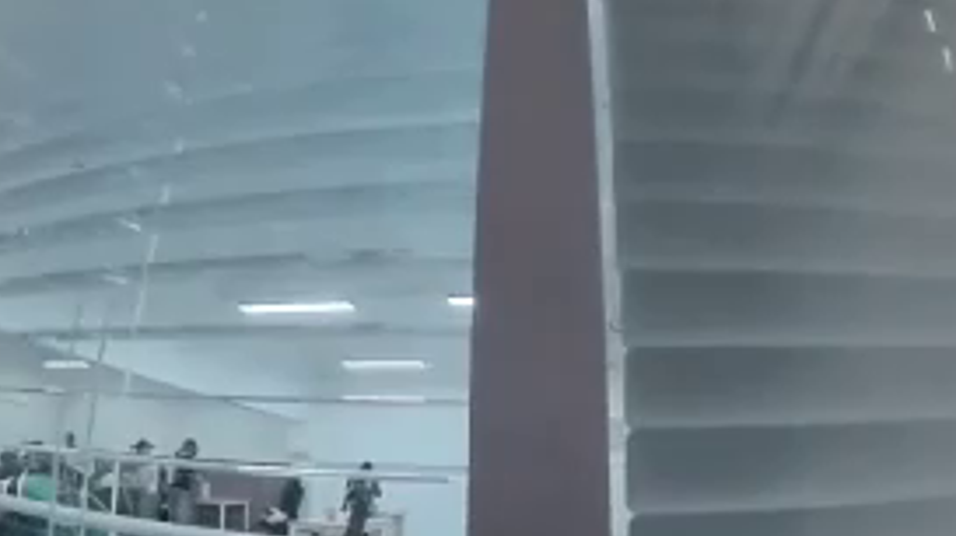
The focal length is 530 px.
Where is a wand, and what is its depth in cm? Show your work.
Location: (541, 169)
Opposite edges: (470, 457), (607, 457)
Span in the image = 607 − 470 = 137 px
Real span ≈ 2.9 cm
Depth = focal length × real span ÷ span in the image = 530 × 2.9 ÷ 137 = 11.2 cm
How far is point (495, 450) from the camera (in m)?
0.113
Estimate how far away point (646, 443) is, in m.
0.146
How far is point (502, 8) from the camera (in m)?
0.128
